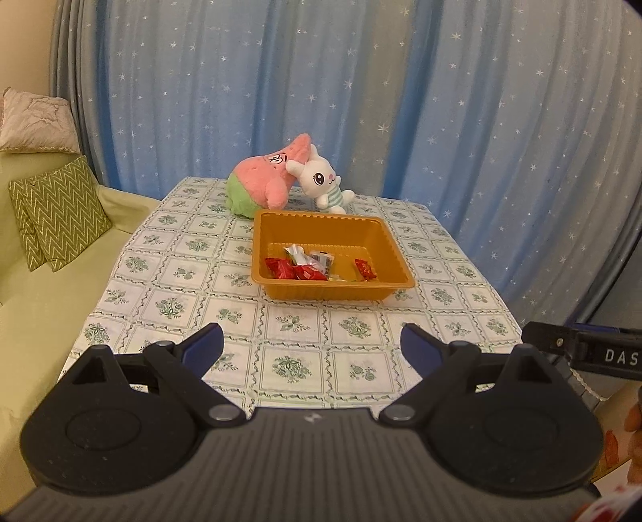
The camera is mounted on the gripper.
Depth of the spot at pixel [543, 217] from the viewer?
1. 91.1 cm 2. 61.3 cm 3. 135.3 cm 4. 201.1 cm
1
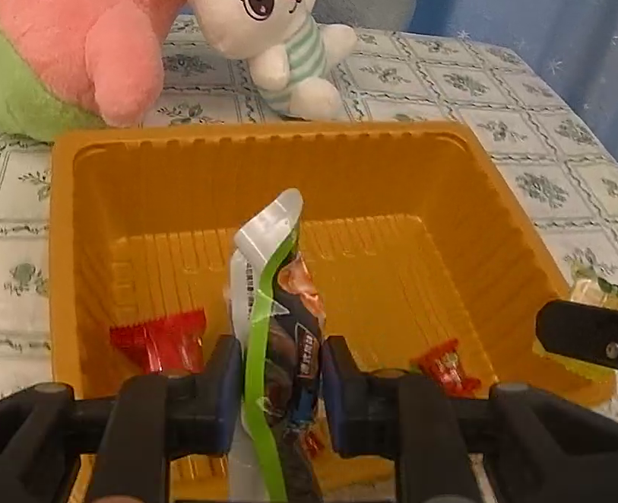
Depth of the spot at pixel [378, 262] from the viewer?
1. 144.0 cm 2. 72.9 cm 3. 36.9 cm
3
